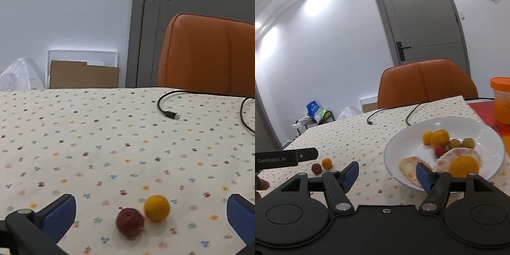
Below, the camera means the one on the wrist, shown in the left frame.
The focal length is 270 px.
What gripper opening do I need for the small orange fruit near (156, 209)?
2.4 cm.
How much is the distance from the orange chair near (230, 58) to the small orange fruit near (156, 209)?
56.1 cm.
